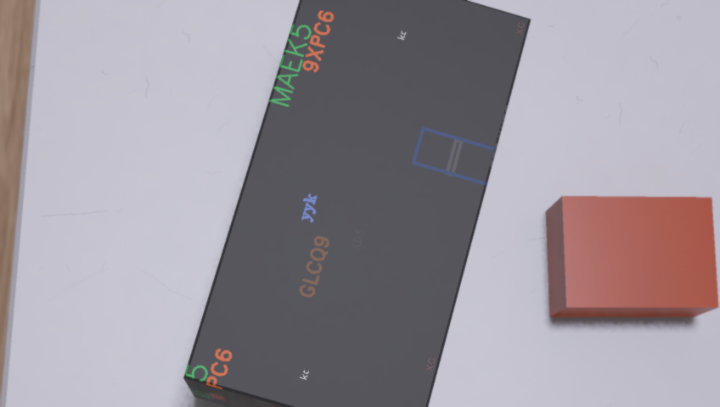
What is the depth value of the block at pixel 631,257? 16.7 in
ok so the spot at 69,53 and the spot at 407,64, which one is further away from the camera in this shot The spot at 69,53
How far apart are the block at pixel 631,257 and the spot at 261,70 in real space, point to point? 5.3 in
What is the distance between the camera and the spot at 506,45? 14.9 in
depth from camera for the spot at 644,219 16.9 in
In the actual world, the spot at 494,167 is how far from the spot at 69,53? 5.7 in
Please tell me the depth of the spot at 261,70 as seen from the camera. 17.8 in
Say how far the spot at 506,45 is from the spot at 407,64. 1.1 in
